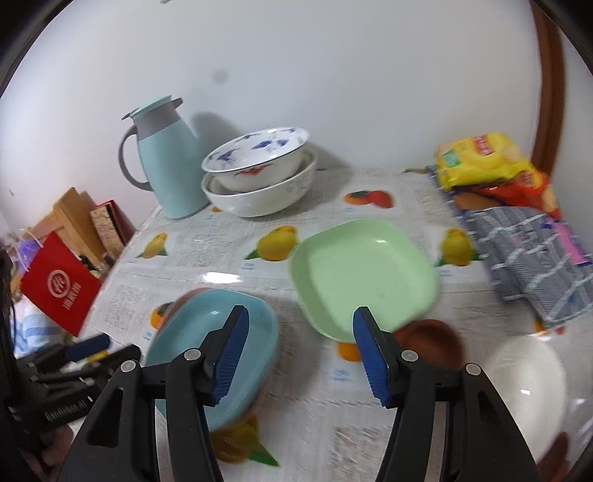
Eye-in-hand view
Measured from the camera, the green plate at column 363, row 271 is 25.8 centimetres away.
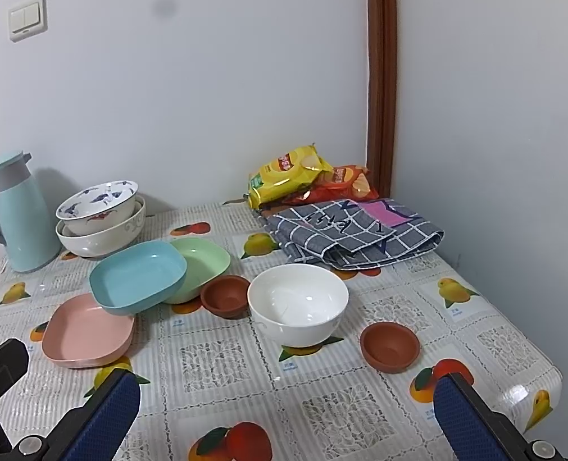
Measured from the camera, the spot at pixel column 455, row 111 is 61.1 centimetres away.
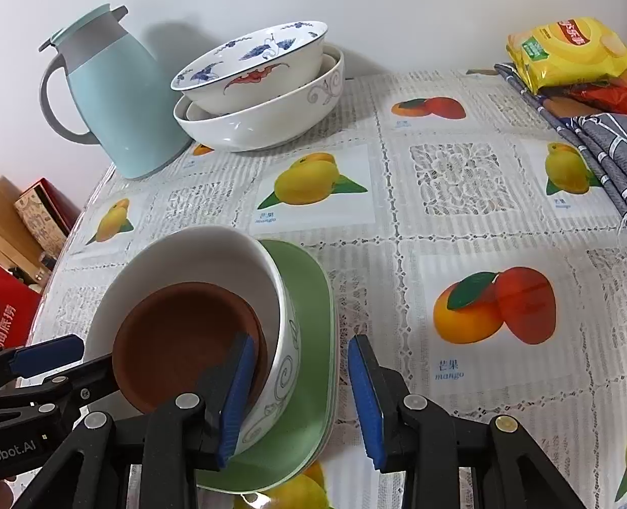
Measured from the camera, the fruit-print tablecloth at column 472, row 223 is 20.3 centimetres away.
